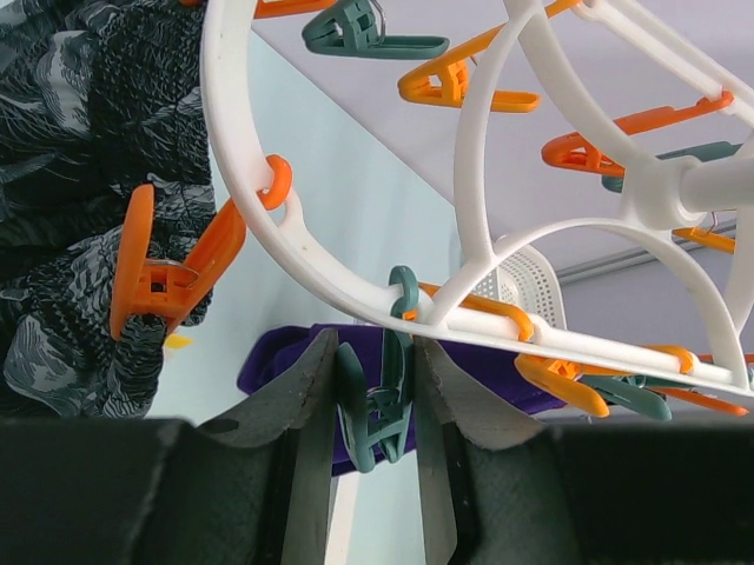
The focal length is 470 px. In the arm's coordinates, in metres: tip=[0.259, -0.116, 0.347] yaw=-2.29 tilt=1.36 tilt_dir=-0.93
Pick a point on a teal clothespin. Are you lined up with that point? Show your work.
Teal clothespin: pixel (389, 400)
Spot straight below the gripper: (357, 337)
Offset right in the picture: about 0.002 m
Offset up in the picture: about -0.021 m
Picture right, in the arm's axes = (cos(yaw), sin(yaw)) = (cos(-2.29), sin(-2.29)) = (-0.659, -0.752)
Picture up, in the arm's axes = (-sin(yaw), cos(yaw)) = (0.752, -0.659)
Move = offset right * picture right + offset up * picture up = 0.002 * (-0.659, -0.752) + (-0.021) * (0.752, -0.659) = (-0.017, 0.012) m
Goal = tip + move = (0.259, -0.116) + (-0.017, 0.012) = (0.242, -0.104) m
Length of the move = sqrt((-0.017)^2 + 0.012^2) = 0.021 m
Lined up (within 0.02 m)? 0.021 >= 0.02, so no
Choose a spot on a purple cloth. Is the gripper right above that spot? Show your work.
Purple cloth: pixel (280, 346)
Spot straight below the gripper: (357, 337)
Offset right in the picture: about 0.166 m, after correcting for the viewing angle (in raw pixels, the point is left of the landing spot)
Offset up in the picture: about 0.083 m
Picture right, in the arm's axes = (cos(yaw), sin(yaw)) = (cos(-2.29), sin(-2.29)) = (-0.659, -0.752)
Picture up, in the arm's axes = (-sin(yaw), cos(yaw)) = (0.752, -0.659)
Move = offset right * picture right + offset up * picture up = 0.166 * (-0.659, -0.752) + 0.083 * (0.752, -0.659) = (-0.047, -0.180) m
Goal = tip + move = (0.259, -0.116) + (-0.047, -0.180) = (0.212, -0.296) m
Length of the move = sqrt((-0.047)^2 + (-0.180)^2) = 0.186 m
Lined up (within 0.02 m)? 0.186 >= 0.02, so no
